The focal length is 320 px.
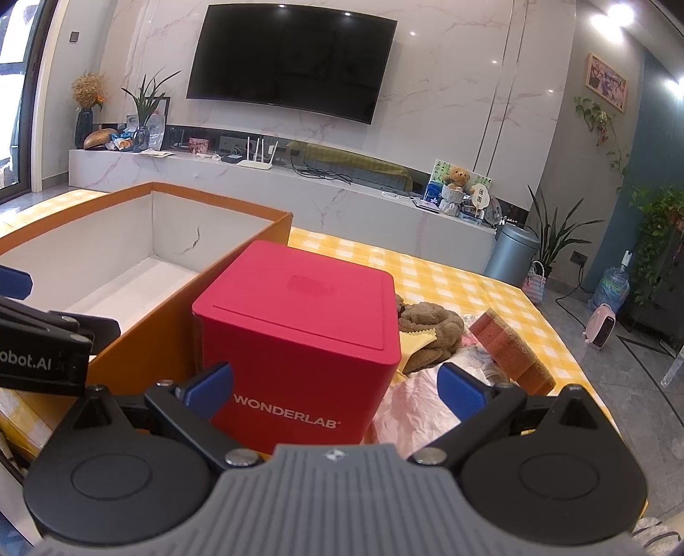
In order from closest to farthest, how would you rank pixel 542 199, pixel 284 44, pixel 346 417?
pixel 346 417
pixel 284 44
pixel 542 199

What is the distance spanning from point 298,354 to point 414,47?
1993 millimetres

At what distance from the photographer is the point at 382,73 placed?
4.828 feet

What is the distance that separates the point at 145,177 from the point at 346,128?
1.32m

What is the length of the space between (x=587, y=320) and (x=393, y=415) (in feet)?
7.43

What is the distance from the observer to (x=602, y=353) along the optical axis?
1.37m

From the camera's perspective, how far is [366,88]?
1.53m

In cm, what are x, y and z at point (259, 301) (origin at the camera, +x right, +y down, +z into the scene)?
(-4.4, 0.7, 17.6)

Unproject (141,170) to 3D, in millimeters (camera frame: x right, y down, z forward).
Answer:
(-1284, -775, 1714)

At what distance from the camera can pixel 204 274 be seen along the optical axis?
19.0 cm

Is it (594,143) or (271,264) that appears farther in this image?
(594,143)

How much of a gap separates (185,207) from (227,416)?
0.28 meters

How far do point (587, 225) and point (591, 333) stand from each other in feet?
2.98

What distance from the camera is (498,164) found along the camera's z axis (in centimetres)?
171.2

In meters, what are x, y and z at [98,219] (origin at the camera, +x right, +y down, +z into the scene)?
(-0.269, -0.079, 0.280)

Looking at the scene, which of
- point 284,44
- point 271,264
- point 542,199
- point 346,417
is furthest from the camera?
point 542,199

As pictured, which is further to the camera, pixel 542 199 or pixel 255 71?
pixel 542 199

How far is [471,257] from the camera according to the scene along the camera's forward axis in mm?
1753

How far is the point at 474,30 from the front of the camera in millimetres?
1323

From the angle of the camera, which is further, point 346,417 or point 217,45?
point 217,45

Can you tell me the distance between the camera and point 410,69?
151.7 centimetres

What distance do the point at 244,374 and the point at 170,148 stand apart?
2.26 m

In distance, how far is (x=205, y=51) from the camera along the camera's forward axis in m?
1.46
